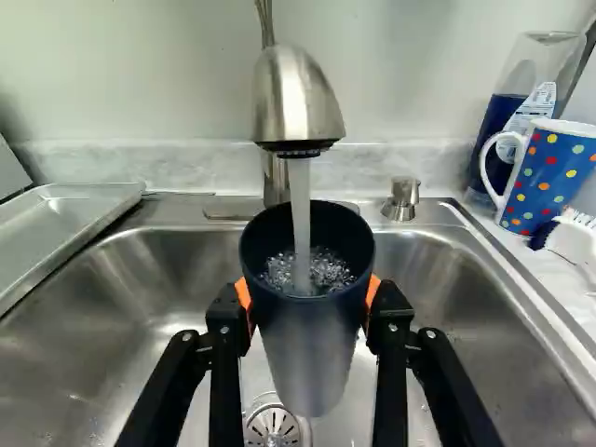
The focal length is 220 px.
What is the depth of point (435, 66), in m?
0.341
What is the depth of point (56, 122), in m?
0.404
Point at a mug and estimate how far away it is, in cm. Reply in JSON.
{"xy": [555, 157], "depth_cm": 25.1}
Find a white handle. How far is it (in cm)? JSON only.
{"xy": [499, 200], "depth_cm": 32.5}
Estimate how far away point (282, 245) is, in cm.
15.0
